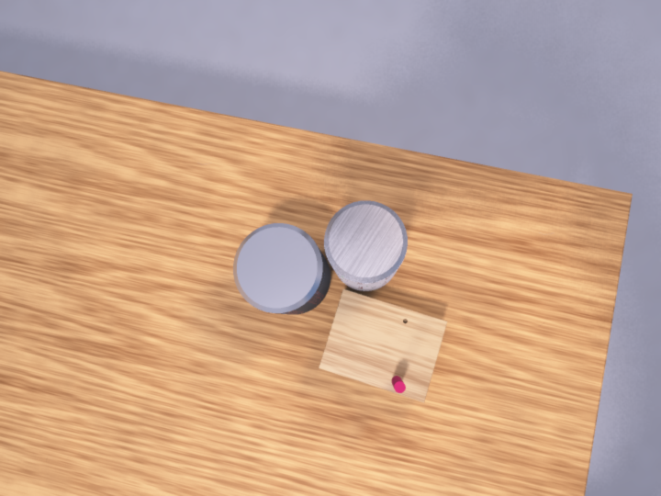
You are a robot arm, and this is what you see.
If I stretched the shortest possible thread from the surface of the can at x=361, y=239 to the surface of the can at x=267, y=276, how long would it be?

approximately 4 millimetres

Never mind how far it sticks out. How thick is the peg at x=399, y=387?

approximately 9 millimetres

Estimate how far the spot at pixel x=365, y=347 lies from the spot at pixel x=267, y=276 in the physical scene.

approximately 117 millimetres

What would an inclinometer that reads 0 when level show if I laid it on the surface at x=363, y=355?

approximately 0°

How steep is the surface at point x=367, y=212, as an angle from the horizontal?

approximately 0°

